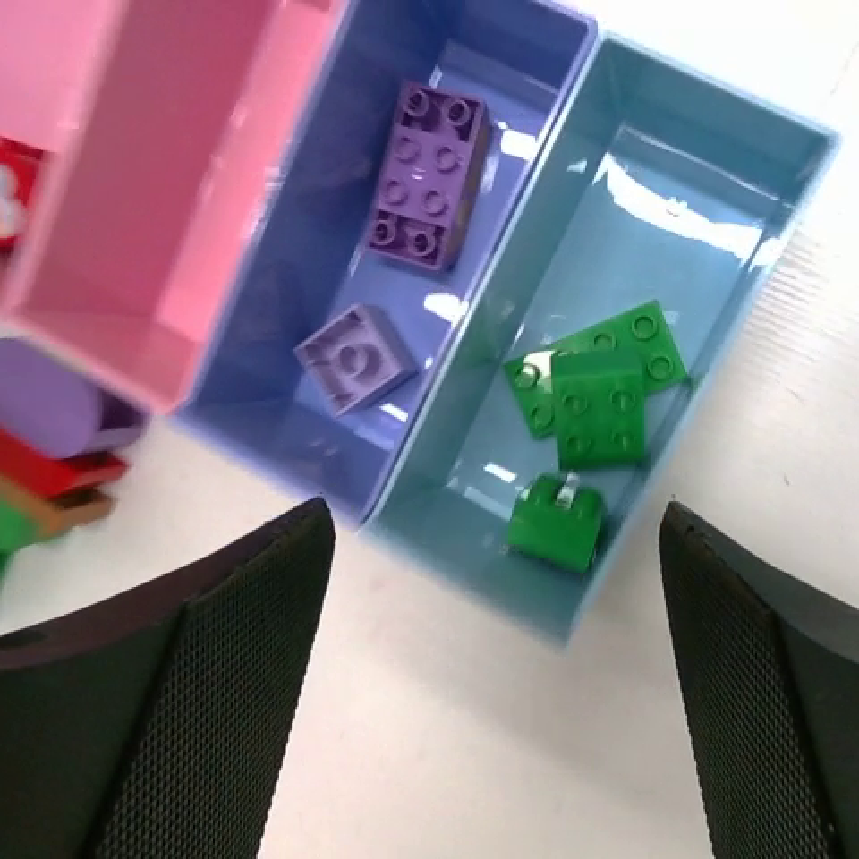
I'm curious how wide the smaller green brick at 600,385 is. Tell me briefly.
roughly 3.1cm
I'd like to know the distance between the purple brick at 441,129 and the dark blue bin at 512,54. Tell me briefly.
Straight line: 3.7cm.
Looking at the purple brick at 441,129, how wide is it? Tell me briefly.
Looks like 3.5cm.
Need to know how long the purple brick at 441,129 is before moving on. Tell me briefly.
Around 6.2cm, longest side.
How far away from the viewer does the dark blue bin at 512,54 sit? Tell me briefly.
25.2cm or so.
